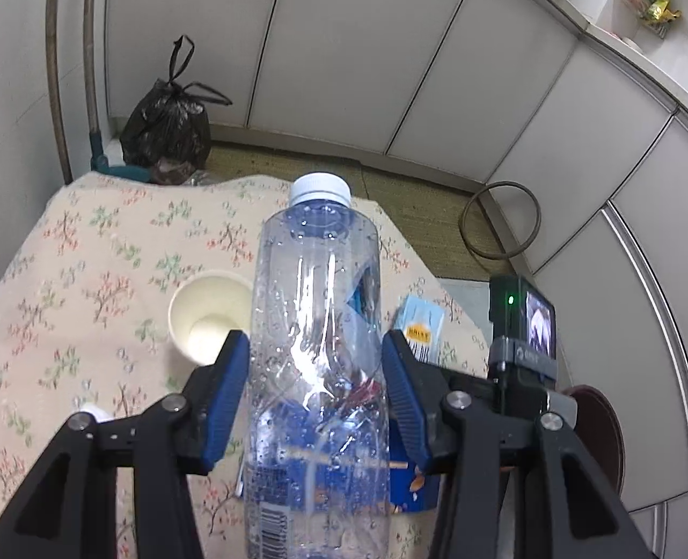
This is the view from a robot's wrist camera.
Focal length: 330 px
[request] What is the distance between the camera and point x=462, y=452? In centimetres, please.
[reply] 6.2 centimetres
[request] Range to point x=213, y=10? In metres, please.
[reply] 0.481 metres
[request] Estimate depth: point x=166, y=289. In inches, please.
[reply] 11.3 inches
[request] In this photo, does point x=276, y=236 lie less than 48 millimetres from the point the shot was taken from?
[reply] no
